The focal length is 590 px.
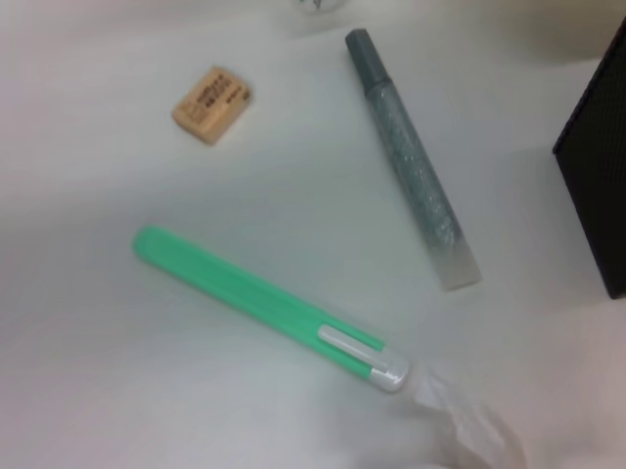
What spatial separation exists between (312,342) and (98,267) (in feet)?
0.324

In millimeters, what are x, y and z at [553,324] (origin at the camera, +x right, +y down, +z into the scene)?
(90, 34, 231)

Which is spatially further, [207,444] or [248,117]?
[248,117]

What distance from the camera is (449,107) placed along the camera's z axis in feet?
0.890

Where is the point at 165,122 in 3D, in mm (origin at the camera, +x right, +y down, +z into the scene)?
(-72, -53, 279)

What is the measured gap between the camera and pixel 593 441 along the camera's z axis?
214mm

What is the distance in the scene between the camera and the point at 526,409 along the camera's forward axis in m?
0.219

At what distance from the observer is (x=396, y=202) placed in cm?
25.5

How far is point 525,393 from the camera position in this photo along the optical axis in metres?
0.222

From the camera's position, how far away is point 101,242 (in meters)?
0.258

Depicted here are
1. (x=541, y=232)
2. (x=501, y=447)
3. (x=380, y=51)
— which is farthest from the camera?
(x=380, y=51)

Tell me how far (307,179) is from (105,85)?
0.113 m

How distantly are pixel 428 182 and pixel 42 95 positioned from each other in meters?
0.190

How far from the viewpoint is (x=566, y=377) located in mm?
223

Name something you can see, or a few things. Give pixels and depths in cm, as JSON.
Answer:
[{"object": "pen holder", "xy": [597, 187], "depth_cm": 22.8}]

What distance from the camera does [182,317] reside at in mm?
243

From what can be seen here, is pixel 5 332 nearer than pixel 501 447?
No

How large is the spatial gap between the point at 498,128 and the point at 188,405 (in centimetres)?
17.6
